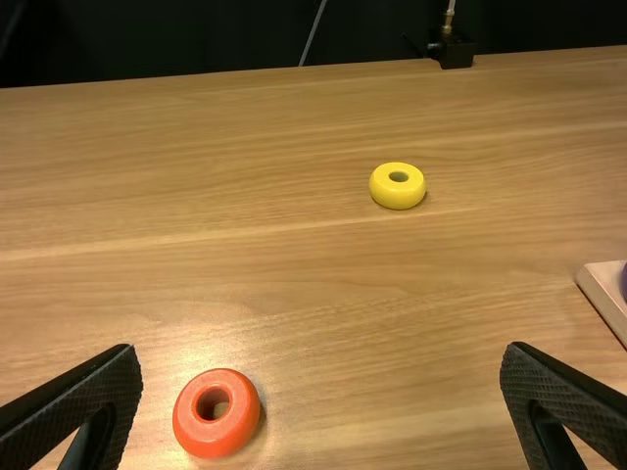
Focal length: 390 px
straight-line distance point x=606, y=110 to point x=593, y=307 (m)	0.324
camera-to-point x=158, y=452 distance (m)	0.191
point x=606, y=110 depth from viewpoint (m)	0.449
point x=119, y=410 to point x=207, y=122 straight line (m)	0.418
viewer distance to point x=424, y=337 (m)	0.236
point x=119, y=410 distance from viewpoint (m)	0.073
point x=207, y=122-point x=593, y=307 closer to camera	point x=593, y=307
